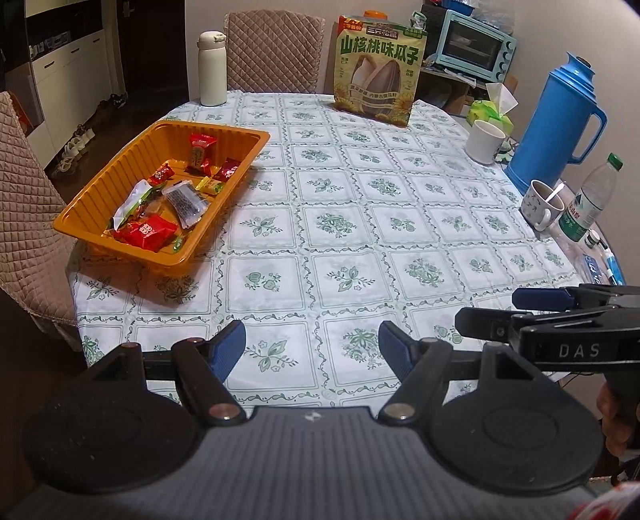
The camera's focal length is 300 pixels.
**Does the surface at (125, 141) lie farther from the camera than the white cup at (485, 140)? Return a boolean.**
true

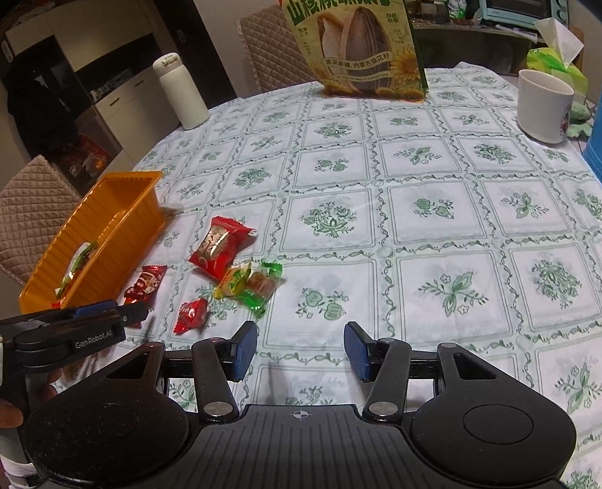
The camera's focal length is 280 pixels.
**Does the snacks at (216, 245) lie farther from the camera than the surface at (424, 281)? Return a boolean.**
true

